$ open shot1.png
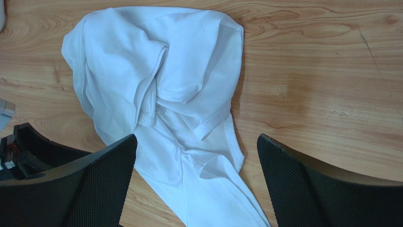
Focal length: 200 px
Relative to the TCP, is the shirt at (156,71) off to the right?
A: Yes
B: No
B
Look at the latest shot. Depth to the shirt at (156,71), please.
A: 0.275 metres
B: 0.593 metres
A
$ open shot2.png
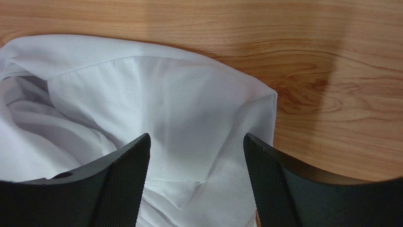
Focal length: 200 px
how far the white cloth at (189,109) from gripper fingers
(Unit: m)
0.021 metres
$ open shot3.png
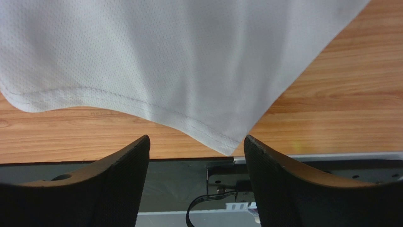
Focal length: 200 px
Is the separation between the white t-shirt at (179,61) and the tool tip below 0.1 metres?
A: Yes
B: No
A
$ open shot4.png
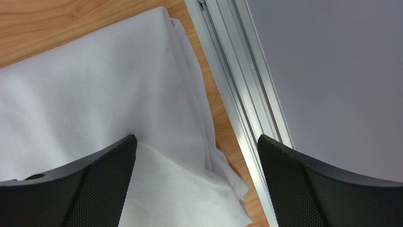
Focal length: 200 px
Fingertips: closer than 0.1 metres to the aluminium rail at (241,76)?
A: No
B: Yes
B
